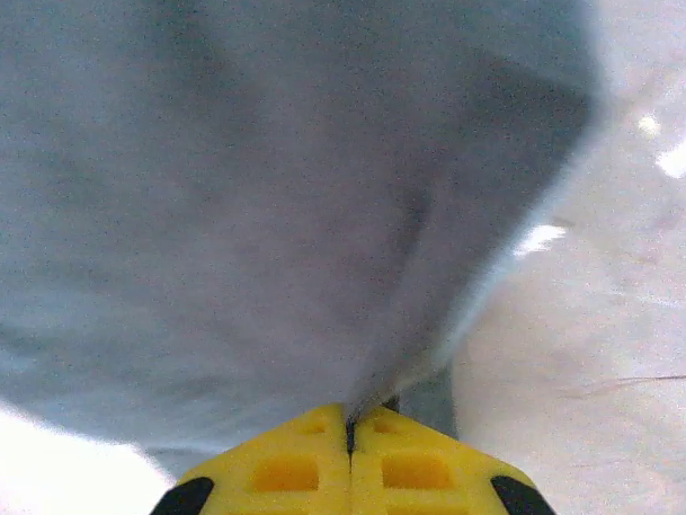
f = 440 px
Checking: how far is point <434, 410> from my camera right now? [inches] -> 5.0 in.
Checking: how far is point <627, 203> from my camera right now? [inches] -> 3.3 in.
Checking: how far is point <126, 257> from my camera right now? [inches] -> 5.1 in.
